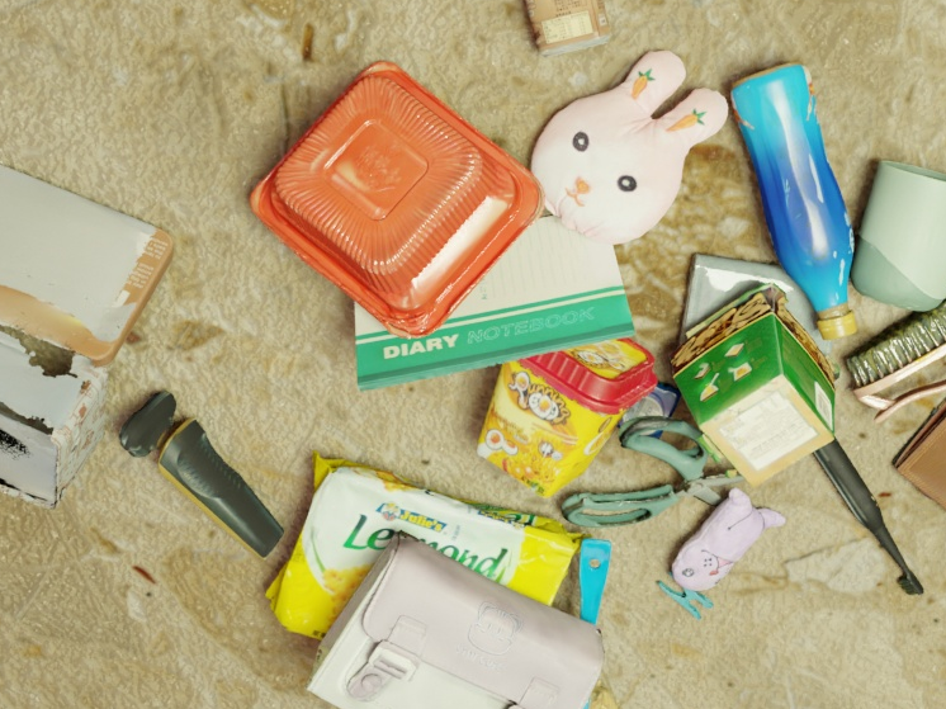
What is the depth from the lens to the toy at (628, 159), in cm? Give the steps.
Edge pixels: (681, 60), (548, 212)
Real size across the line of sight ≈ 15.9 cm
Size in pixels = sqrt((681 - 548)^2 + (212 - 60)^2) = 202 px
Focal length ≈ 1160 px
Distance = focal length * real size / size in pixels = 1160 * 15.9 / 202 = 91.3 cm
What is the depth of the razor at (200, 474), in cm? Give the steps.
Edge pixels: (136, 409), (272, 550)
Real size across the line of sight ≈ 16.4 cm
Size in pixels = sqrt((272 - 136)^2 + (550 - 409)^2) = 196 px
Distance = focal length * real size / size in pixels = 1160 * 16.4 / 196 = 97.1 cm
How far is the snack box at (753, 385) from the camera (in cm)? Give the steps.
Edge pixels: (711, 316), (803, 455)
Real size across the line of sight ≈ 13.4 cm
Size in pixels = sqrt((803 - 711)^2 + (455 - 316)^2) = 167 px
Distance = focal length * real size / size in pixels = 1160 * 13.4 / 167 = 93.1 cm
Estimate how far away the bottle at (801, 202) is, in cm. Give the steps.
Edge pixels: (764, 69), (842, 337)
Real size across the line of sight ≈ 22.3 cm
Size in pixels = sqrt((842 - 764)^2 + (337 - 69)^2) = 279 px
Distance = focal length * real size / size in pixels = 1160 * 22.3 / 279 = 92.7 cm
